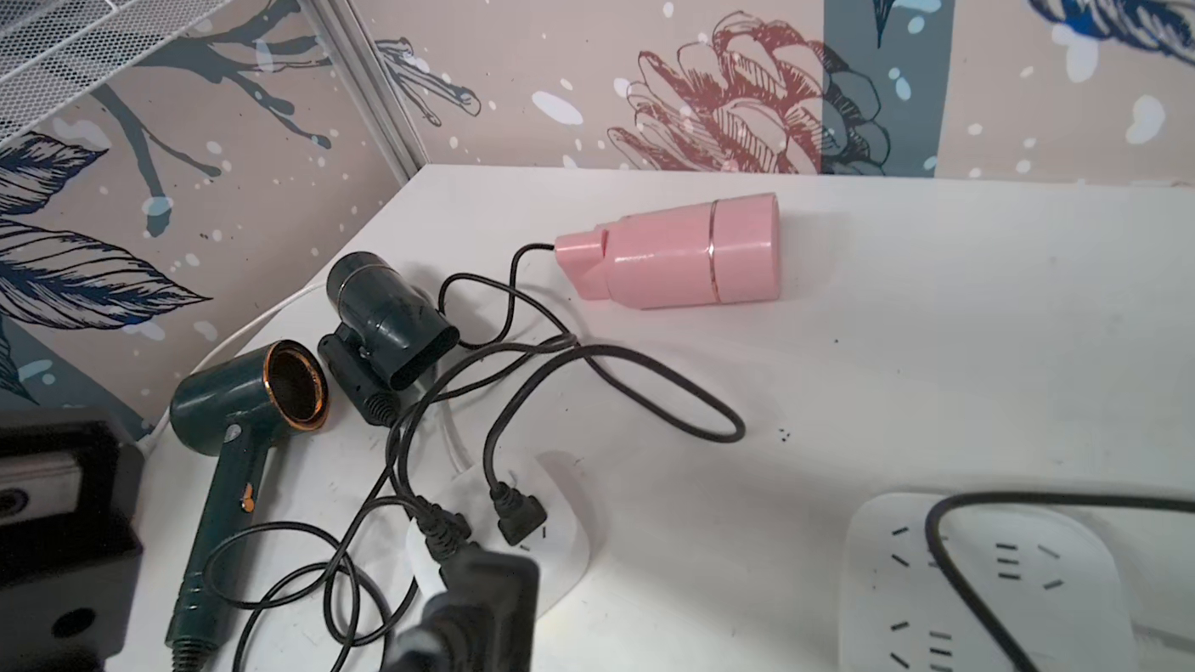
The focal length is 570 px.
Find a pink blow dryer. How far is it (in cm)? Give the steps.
Position in the image: (690, 255)
Edge pixels: (558, 264), (778, 246)
Span in pixels = sqrt((778 - 558)^2 + (264 - 246)^2) = 221 px
True span: about 15.6 cm
Distance from the camera = focal length * true span / span in pixels = 570 * 15.6 / 221 = 40.2 cm
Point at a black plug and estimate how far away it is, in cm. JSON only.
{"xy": [520, 510], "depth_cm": 32.1}
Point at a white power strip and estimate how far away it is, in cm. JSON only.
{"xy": [922, 655], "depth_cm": 23.3}
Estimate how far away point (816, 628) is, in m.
0.279
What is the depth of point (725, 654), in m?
0.286
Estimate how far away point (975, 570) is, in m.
0.245
